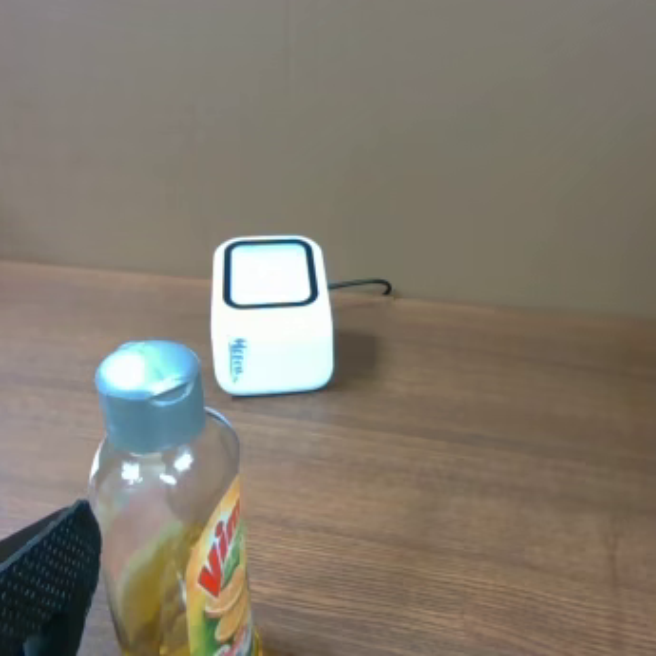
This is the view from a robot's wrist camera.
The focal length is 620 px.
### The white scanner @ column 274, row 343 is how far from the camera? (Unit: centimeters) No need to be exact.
45 centimeters

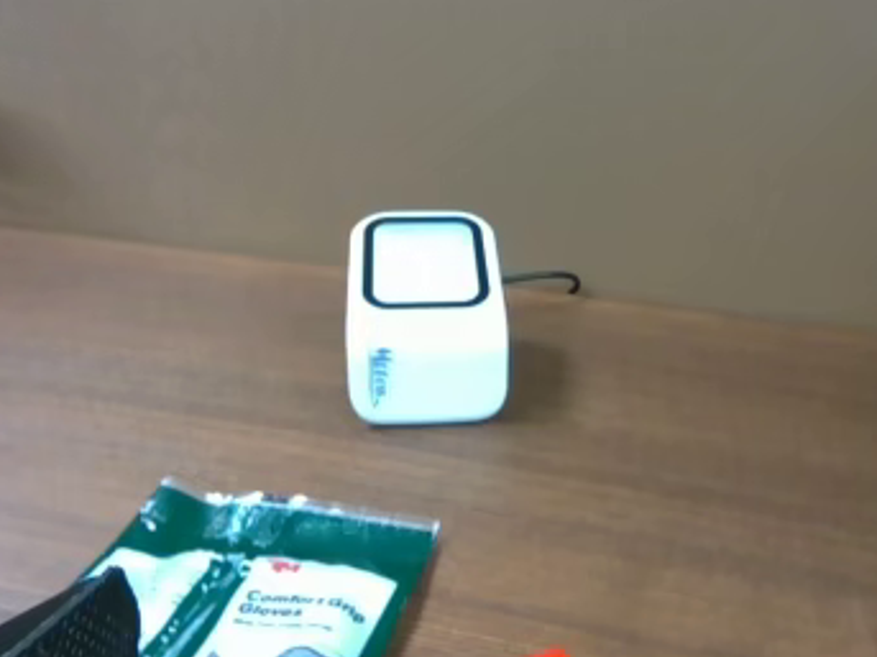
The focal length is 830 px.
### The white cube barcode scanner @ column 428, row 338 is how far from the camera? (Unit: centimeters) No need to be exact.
45 centimeters

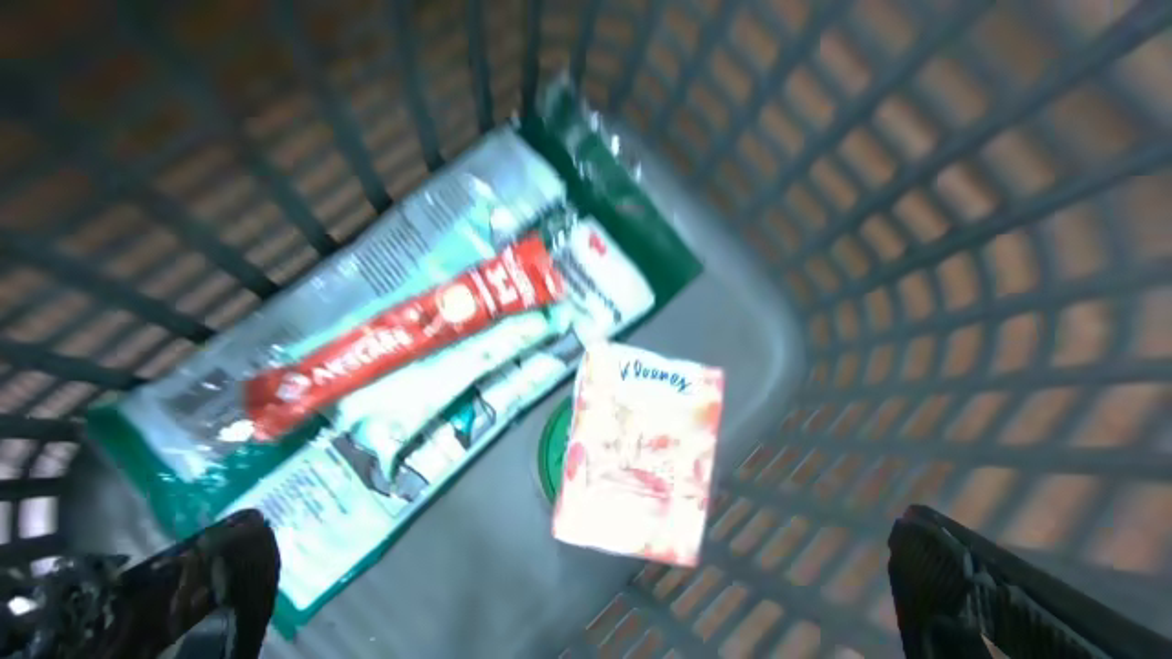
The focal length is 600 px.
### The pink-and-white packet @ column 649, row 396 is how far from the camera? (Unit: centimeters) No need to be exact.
22 centimeters

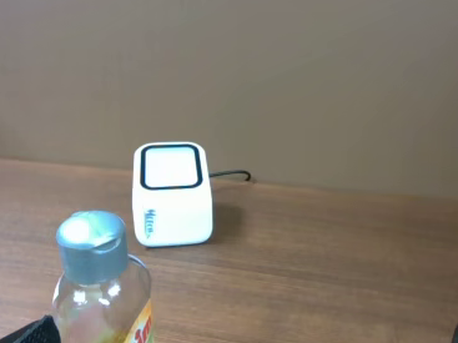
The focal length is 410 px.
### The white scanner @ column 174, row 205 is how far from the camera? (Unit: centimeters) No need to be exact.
45 centimeters

